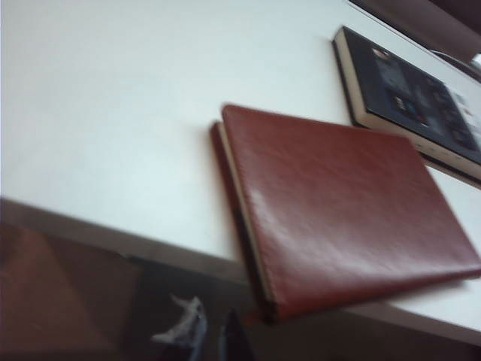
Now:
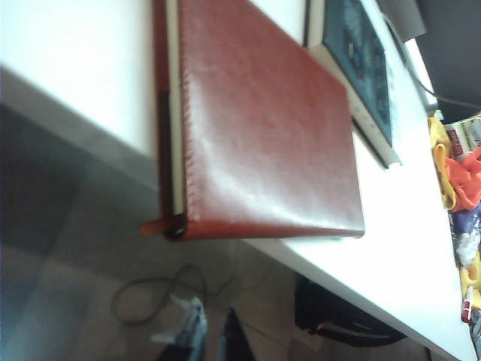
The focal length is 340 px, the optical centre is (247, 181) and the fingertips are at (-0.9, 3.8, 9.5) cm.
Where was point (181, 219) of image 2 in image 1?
[271, 305]
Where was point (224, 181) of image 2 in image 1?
[301, 262]
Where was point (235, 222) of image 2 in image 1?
[322, 296]
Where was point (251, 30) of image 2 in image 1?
[292, 136]
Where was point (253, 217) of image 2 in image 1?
[339, 286]
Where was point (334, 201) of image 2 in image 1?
[430, 248]
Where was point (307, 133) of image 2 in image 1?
[375, 194]
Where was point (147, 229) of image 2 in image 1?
[247, 319]
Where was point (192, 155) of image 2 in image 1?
[266, 250]
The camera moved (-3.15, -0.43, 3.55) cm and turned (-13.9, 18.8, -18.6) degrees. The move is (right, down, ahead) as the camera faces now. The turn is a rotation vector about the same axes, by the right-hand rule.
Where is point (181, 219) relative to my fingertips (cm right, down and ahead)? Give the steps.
Match in image 1: (271, 305)
Lens distortion: small
Without the rotation = (271, 305) rotated by (13.9, -18.8, 18.6) degrees = (133, 205)
Shift in x = 133 - 181 = -48 px
Pixels from centre = 133 - 247 = -114 px
Depth = (focal length * move right - pixels from centre * move ahead) / shift = (340 * (-3.15) - (-114) * 3.55) / (-48) = (-1071 - (-404.7)) / (-48) = -666.3 / (-48) = 13.9 cm
Right of the camera = (x - centre x) * depth / focal length = (181 - 247) * 13.9 / 340 = -2.7 cm
Down from the camera = (y - centre y) * depth / focal length = (219 - 181) * 13.9 / 340 = 1.6 cm
Offset = (right, down, depth) - fingertips = (-2.7, 1.6, 13.9) - (-0.9, 3.8, 9.5) = (-1.8, -2.2, 4.4) cm
Between the fingers? no
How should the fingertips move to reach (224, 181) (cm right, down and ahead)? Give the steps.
Match in image 1: (301, 262)
Lens distortion: small
Without the rotation = (301, 262) rotated by (13.9, -18.8, 18.6) degrees = (175, 174)
Shift in x = 175 - 224 = -49 px
Pixels from centre = 175 - 247 = -72 px
Depth = (focal length * move right - pixels from centre * move ahead) / shift = (340 * (-3.15) - (-72) * 3.55) / (-49) = (-1071 - (-255.6)) / (-49) = -815.4 / (-49) = 16.6 cm
Right of the camera = (x - centre x) * depth / focal length = (224 - 247) * 16.6 / 340 = -1.1 cm
Down from the camera = (y - centre y) * depth / focal length = (181 - 181) * 16.6 / 340 = 0.0 cm
Offset = (right, down, depth) - fingertips = (-1.1, 0.0, 16.6) - (-0.9, 3.8, 9.5) = (-0.2, -3.8, 7.1) cm
Between the fingers? no
